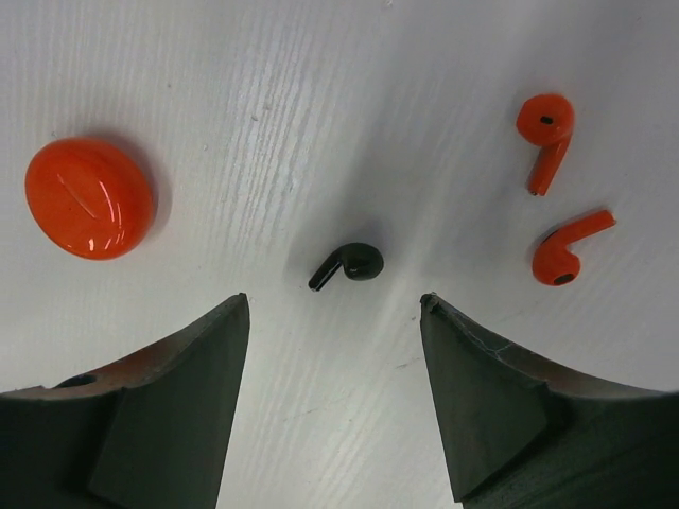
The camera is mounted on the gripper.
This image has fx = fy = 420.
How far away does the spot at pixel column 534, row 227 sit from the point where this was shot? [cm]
14.9 cm
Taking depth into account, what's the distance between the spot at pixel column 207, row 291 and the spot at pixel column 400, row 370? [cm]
9.2 cm
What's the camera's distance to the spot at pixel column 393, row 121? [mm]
143 mm
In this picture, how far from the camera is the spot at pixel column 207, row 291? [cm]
18.4 cm
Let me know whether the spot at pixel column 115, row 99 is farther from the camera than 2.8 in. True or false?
True
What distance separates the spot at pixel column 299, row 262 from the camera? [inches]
6.7 in
